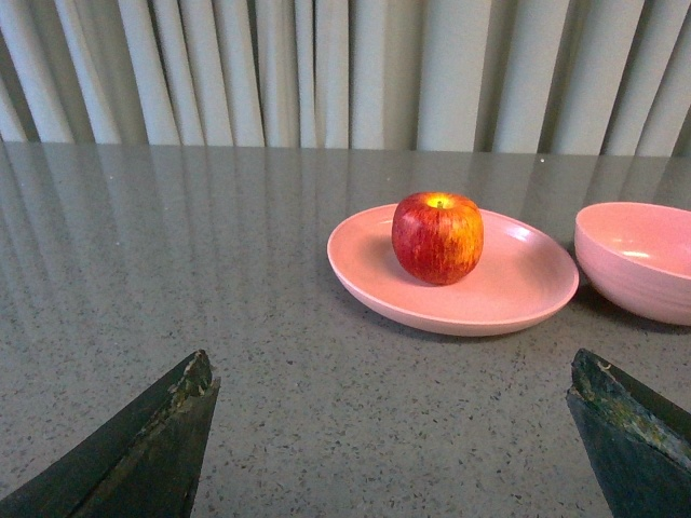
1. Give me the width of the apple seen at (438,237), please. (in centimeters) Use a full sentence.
The breadth of the apple seen at (438,237) is about 6.8 centimeters.
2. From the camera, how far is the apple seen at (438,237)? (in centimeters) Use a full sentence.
The range from the camera to the apple seen at (438,237) is 31.0 centimeters.
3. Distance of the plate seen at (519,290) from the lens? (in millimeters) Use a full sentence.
From the lens, the plate seen at (519,290) is about 335 millimeters away.
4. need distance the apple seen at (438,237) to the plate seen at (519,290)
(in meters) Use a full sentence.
The actual distance between the apple seen at (438,237) and the plate seen at (519,290) is close to 0.083 meters.
